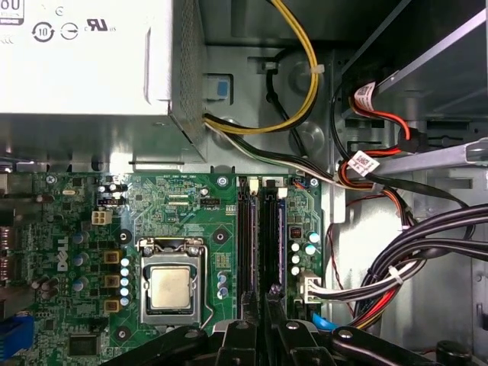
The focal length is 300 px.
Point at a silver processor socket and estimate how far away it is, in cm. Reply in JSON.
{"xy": [169, 288], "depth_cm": 23.0}
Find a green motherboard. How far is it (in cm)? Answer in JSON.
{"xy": [184, 207], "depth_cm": 23.8}
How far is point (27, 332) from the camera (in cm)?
22.4
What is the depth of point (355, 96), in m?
0.194
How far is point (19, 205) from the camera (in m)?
0.212
